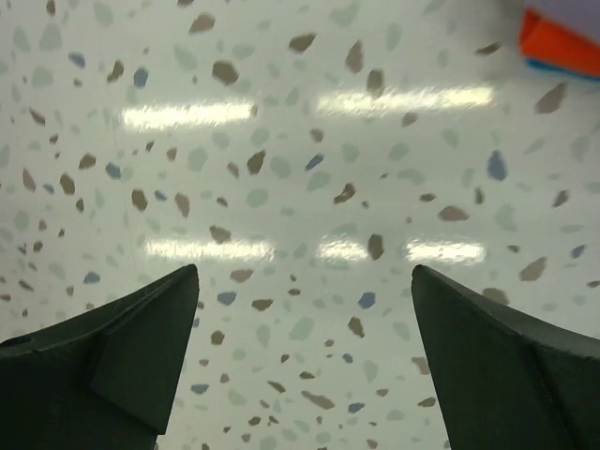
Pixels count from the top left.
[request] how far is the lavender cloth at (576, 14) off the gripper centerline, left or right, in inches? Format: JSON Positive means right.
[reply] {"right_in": 4.9}
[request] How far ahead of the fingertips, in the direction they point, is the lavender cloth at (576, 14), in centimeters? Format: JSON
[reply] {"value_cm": 10.3}
